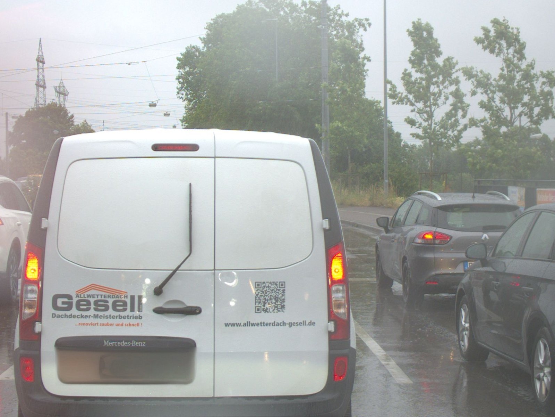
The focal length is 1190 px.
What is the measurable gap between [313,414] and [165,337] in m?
0.80

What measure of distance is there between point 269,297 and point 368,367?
598 millimetres

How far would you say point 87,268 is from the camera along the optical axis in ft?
18.9

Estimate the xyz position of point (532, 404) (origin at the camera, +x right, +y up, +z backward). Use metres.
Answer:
(1.62, -1.23, -7.58)

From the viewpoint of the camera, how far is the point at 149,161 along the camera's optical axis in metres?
5.81

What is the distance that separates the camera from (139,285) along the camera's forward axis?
576 cm

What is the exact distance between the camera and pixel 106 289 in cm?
578

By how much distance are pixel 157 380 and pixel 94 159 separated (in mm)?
1118

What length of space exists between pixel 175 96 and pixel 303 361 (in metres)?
1.42

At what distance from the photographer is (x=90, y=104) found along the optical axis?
575 centimetres

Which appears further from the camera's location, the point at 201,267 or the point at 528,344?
the point at 528,344

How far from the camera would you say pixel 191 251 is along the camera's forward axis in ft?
18.9

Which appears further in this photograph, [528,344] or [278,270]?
[528,344]

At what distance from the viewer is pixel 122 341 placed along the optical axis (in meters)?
5.75

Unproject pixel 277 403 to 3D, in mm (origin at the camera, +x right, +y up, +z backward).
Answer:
(-1, -942, -5776)

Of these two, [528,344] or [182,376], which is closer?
[182,376]

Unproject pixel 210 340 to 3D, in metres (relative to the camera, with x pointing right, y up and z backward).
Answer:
(-0.33, -0.64, -5.76)

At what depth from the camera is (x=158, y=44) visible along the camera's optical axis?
226 inches

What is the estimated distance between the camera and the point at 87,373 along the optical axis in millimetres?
5699

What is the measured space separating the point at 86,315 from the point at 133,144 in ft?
2.82

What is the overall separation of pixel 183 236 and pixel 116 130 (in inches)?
24.1
